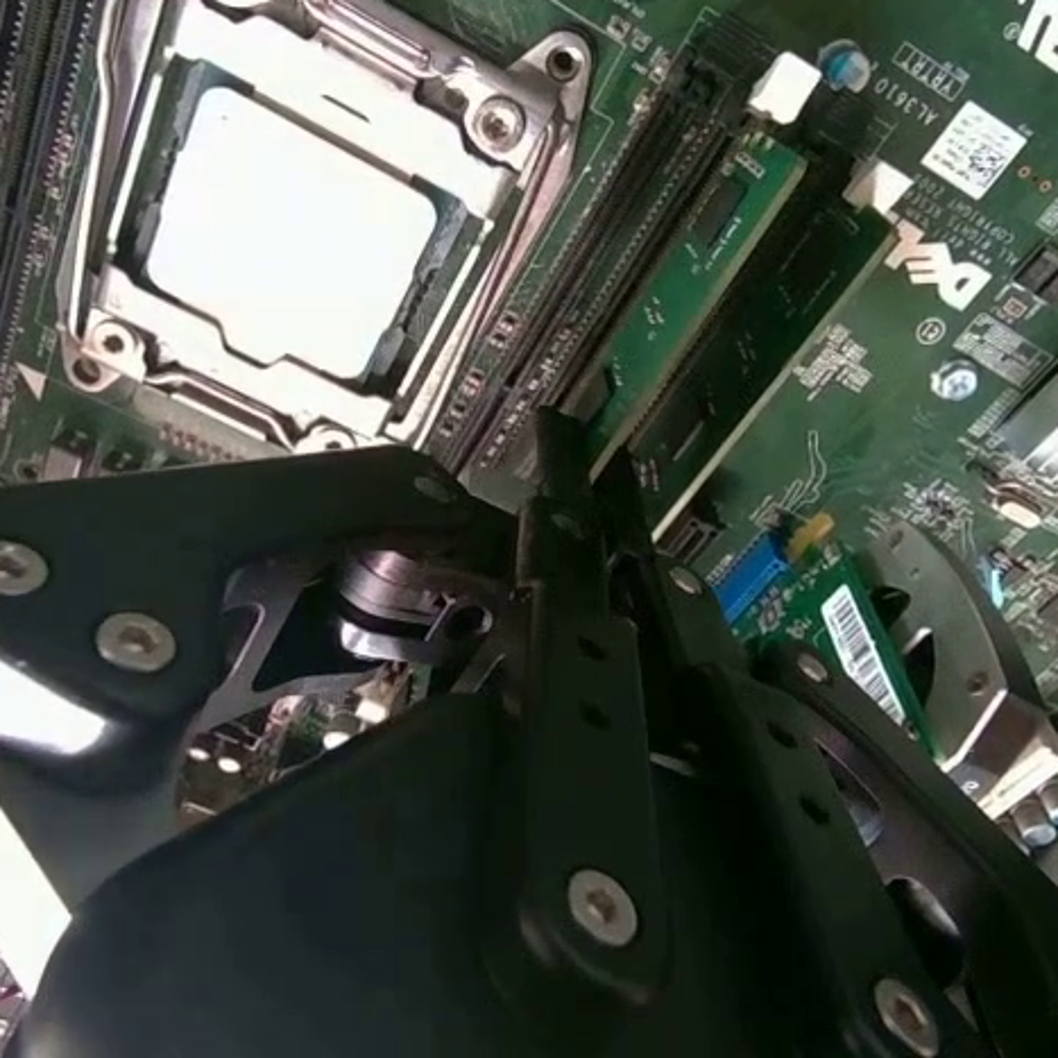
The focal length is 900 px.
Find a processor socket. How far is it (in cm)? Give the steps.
Position in the image: (318, 198)
Edges: (92, 160), (524, 262)
Size in the image = sqrt((524 - 92)^2 + (262 - 160)^2) = 444 px
Physical size: about 7.8 cm
Depth = focal length * physical size / size in the image = 900 * 7.8 / 444 = 15.8 cm
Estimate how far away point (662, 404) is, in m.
0.17
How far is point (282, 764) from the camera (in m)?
0.24
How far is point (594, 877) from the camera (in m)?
0.07
